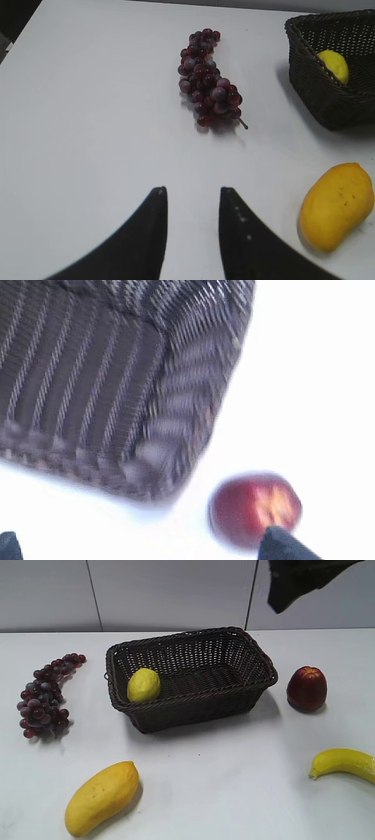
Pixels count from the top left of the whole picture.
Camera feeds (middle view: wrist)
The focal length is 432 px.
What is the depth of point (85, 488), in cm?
37.1
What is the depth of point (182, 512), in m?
0.38
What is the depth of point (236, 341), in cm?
30.5
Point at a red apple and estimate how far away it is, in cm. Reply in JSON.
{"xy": [255, 509], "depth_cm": 32.5}
